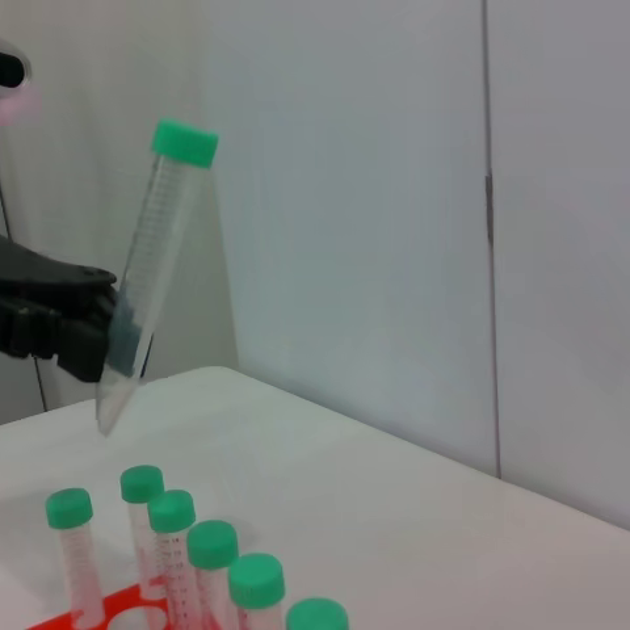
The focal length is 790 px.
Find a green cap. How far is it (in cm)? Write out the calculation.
Pixel: (255, 578)
Edges: (229, 581), (284, 581)
Size in the image = 284 - 229 = 55 px
Real size: about 2.1 cm
Distance = focal length * real size / size in the image = 790 * 2.1 / 55 = 30.2 cm
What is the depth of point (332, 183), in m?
0.719
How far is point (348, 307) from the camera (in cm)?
74.3
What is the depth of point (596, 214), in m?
0.494
